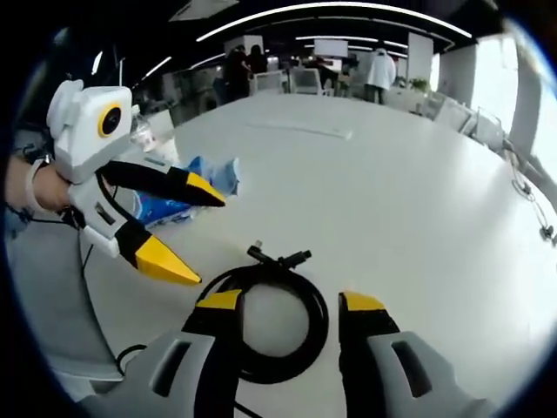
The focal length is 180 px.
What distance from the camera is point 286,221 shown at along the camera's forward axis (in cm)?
22.0

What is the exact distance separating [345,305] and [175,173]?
182mm

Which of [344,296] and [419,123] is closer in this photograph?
[344,296]

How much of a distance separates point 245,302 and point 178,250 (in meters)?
0.11

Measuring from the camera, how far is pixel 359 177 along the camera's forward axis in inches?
10.94

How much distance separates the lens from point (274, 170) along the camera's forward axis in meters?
0.30

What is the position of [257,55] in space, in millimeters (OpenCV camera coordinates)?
(-531, -2740, 2317)

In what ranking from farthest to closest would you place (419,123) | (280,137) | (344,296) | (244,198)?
(419,123), (280,137), (244,198), (344,296)

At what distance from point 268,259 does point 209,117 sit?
782 millimetres

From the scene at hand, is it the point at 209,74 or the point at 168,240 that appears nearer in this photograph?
the point at 168,240

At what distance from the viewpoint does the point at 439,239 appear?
0.18 meters

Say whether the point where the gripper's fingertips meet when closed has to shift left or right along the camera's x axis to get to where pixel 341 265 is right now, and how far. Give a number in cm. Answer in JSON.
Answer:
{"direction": "right", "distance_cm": 4.3}

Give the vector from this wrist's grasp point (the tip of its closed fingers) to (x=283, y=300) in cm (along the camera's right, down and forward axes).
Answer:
(-1.5, 2.3, 2.5)

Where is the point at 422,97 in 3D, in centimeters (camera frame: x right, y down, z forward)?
(215.7, -182.6, 191.5)

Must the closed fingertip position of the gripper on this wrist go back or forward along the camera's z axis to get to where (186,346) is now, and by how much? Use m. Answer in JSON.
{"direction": "back", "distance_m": 0.079}

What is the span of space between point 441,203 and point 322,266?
23.3 cm

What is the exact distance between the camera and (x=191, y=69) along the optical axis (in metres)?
3.14

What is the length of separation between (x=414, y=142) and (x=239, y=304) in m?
0.54

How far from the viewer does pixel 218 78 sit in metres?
2.69

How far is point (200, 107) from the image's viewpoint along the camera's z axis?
12.557 feet

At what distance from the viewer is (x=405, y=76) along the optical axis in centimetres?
304.8

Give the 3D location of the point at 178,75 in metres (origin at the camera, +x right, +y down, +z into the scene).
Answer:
(-2.753, -3.465, 3.071)

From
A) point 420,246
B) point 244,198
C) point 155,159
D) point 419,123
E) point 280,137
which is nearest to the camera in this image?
point 155,159

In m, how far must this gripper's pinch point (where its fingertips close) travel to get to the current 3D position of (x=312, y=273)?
0.04

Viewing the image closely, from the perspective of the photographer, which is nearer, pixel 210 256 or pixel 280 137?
pixel 210 256

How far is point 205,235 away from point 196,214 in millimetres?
40

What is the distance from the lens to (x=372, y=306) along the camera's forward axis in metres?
0.08
